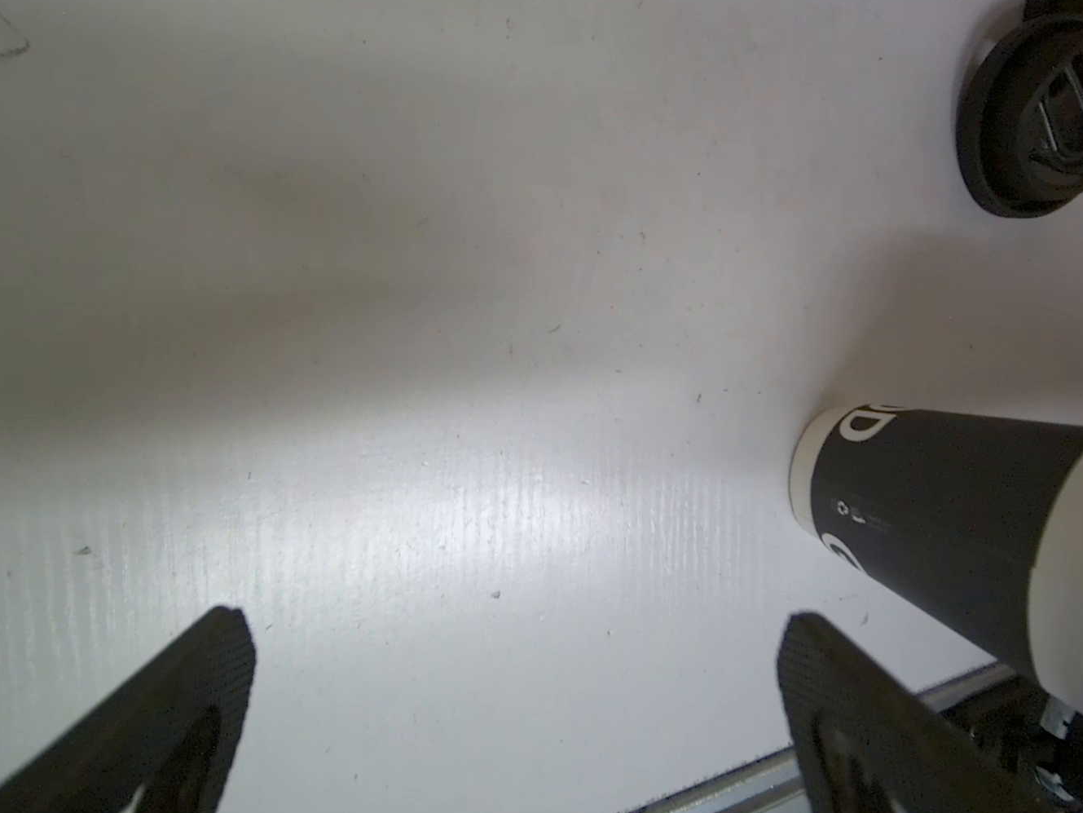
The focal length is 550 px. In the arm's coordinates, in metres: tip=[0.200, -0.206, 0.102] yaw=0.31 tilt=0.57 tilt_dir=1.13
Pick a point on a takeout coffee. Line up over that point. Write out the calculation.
Takeout coffee: pixel (939, 523)
Where the gripper would land: (396, 484)
Error right in the picture ≈ 0.164 m
Error up in the picture ≈ -0.012 m
Picture right, in the arm's axes = (cos(yaw), sin(yaw)) = (cos(0.31), sin(0.31)) = (0.952, 0.305)
Picture up, in the arm's axes = (-sin(yaw), cos(yaw)) = (-0.305, 0.952)
Move = error right × picture right + error up × picture up = 0.164 × (0.952, 0.305) + (-0.012) × (-0.305, 0.952) = (0.160, 0.039) m
New position = tip + move = (0.200, -0.206) + (0.160, 0.039) = (0.360, -0.167) m
Distance to move = √(0.160² + 0.039²) = 0.165 m
Already lined up (within 0.02 m)? 0.165 ≥ 0.02, so no
